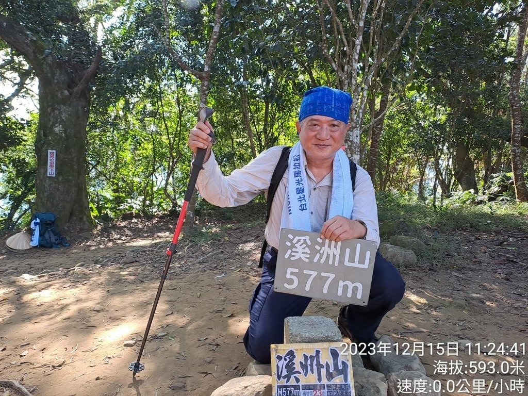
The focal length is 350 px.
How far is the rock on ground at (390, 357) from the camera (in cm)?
211.9
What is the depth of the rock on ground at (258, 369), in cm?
203.1
